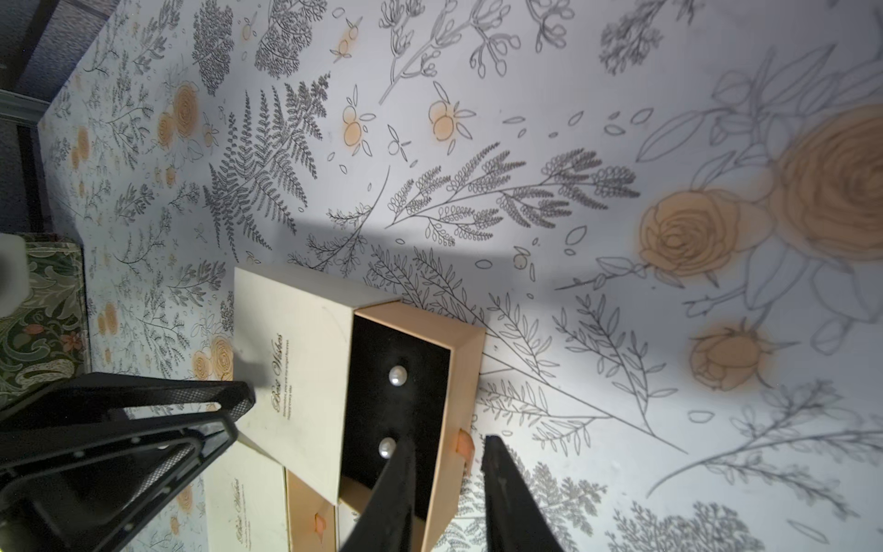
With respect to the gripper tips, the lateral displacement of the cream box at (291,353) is 3 in to the left.
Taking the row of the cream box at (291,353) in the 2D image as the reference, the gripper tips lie below it.
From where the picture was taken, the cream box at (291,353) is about 6 in away.
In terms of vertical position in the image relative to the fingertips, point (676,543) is further down.
